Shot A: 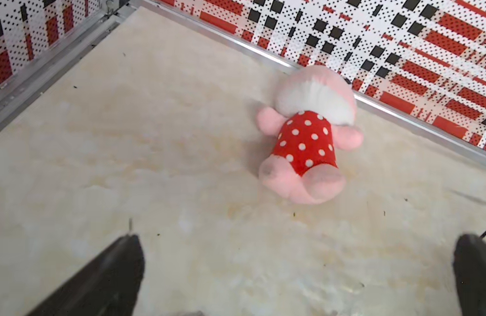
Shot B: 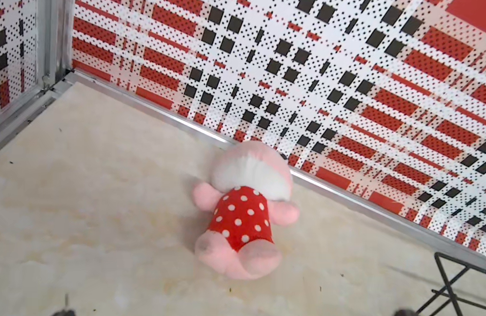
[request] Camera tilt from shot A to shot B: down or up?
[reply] up
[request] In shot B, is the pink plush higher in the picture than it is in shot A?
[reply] no
